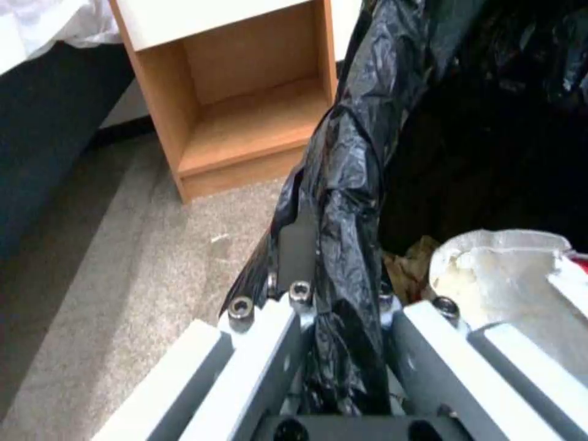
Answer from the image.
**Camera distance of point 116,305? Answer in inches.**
23.0 inches

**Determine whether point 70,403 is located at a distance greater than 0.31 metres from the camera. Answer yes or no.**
yes

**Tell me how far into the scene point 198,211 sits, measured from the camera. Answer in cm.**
71.4 centimetres

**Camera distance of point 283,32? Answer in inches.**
33.2 inches

